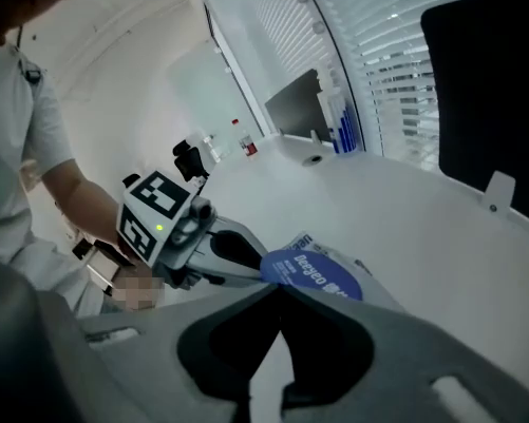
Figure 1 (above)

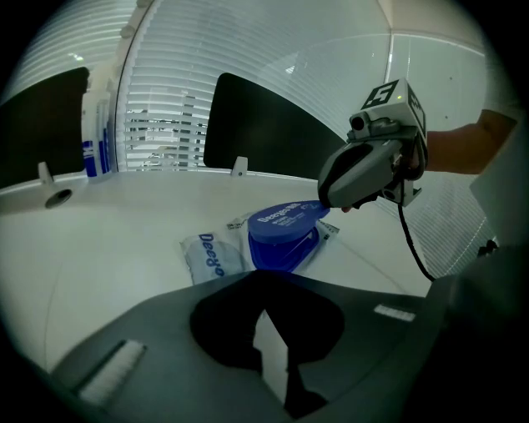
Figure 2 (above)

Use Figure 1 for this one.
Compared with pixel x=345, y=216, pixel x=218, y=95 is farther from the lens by 159.0 cm.
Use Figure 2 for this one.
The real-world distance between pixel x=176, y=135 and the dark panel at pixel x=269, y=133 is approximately 24.6 cm.
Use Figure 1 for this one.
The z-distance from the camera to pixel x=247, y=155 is 72.4 cm.
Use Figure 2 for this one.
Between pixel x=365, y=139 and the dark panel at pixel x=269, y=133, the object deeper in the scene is the dark panel at pixel x=269, y=133.
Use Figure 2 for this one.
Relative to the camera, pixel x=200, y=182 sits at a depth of 25.8 cm.
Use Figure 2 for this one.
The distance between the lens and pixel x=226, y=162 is 31.7 cm.
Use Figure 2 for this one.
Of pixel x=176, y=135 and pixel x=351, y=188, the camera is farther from pixel x=176, y=135.
